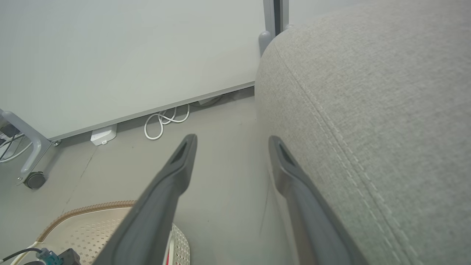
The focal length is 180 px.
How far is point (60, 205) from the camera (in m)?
0.579
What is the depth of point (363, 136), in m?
0.120
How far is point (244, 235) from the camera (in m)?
0.410
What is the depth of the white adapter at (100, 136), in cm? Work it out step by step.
Actual size: about 10.6 cm
Edge pixels: (90, 139), (116, 132)
Apparent size = sqrt((116 - 90)^2 + (139 - 132)^2) = 27 px
Distance = focal length * actual size / apparent size = 180 * 10.6 / 27 = 70.7 cm
